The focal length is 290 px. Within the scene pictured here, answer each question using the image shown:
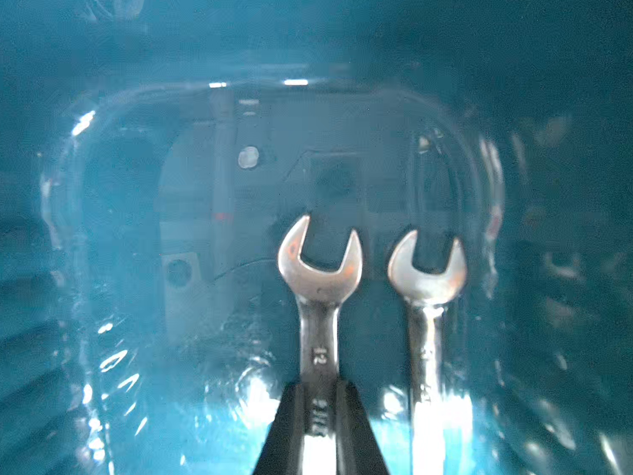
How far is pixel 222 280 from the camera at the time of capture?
0.297ft

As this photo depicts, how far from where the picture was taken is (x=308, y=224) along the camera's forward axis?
86 millimetres

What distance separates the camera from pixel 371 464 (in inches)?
2.46

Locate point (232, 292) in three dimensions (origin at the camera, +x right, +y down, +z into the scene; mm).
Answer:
(-27, 16, 91)

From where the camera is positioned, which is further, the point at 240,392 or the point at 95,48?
the point at 240,392

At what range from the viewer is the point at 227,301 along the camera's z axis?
9.2 cm

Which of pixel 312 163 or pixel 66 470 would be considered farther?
pixel 66 470

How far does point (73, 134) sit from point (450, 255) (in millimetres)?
117

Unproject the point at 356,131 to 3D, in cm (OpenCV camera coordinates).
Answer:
(1.1, -2.8, 8.1)

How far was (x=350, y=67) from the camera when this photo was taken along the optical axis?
7.8 cm

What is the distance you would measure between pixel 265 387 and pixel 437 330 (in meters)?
0.059

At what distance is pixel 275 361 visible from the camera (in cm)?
9.4

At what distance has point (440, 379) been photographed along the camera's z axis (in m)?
0.094

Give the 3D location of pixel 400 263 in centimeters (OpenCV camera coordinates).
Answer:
(2.5, 0.7, 8.7)

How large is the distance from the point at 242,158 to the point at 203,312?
0.048 meters

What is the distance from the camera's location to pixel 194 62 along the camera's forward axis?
0.256ft

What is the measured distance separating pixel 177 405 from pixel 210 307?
0.119ft

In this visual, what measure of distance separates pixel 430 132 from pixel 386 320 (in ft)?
0.179

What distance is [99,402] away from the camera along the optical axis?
10.3 centimetres

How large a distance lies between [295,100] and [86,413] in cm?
12.6
